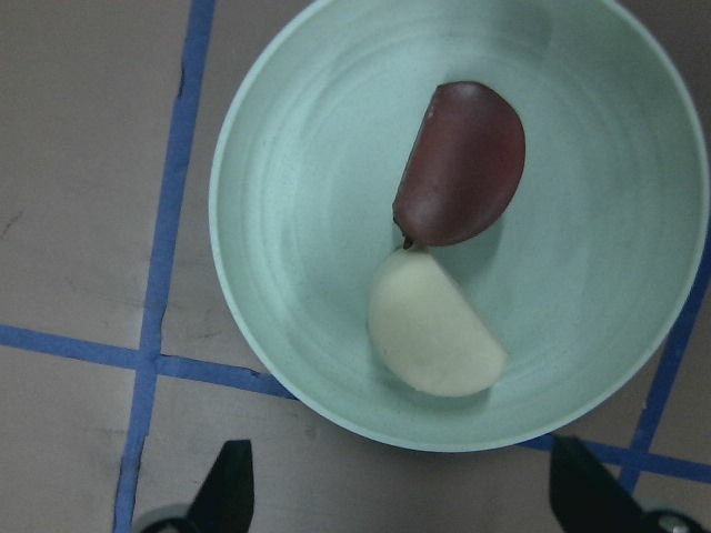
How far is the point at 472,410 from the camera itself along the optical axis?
0.233 m

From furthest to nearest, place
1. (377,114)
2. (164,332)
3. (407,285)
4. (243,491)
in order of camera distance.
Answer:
1. (164,332)
2. (377,114)
3. (407,285)
4. (243,491)

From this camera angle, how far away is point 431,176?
189mm

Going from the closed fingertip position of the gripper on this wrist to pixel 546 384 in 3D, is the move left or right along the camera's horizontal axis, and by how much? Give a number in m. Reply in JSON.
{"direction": "right", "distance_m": 0.072}

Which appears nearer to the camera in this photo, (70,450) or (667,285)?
(667,285)

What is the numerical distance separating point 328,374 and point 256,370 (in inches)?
1.48

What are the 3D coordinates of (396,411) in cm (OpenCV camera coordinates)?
(1.6, 6.6, 23.2)

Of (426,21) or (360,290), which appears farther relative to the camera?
(360,290)

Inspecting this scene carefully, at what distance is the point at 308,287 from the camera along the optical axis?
23.1 cm

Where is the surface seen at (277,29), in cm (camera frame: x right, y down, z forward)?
(-3.5, -9.9, 21.6)

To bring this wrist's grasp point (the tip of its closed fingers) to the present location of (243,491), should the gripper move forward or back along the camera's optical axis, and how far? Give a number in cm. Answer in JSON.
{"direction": "back", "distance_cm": 2.4}

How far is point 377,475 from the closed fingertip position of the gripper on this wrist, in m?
0.104

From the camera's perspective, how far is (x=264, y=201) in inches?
8.67

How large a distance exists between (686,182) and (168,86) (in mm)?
219

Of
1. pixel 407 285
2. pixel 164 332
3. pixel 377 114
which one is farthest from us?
pixel 164 332

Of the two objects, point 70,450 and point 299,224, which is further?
point 70,450

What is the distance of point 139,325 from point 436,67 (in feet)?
0.579

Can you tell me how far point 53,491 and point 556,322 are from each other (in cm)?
25.8

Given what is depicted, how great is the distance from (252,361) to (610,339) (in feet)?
0.532

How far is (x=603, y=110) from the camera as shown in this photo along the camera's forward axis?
215mm

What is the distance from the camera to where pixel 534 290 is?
0.767 feet

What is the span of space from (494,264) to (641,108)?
8.6cm

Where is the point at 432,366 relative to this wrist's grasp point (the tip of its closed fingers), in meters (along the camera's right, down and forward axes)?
(0.017, -0.019, 0.042)

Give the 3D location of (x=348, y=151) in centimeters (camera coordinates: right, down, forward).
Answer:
(-0.5, -4.9, 22.2)

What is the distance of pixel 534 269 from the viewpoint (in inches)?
9.14

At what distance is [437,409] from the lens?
23.5 centimetres

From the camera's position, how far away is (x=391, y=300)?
0.200 metres
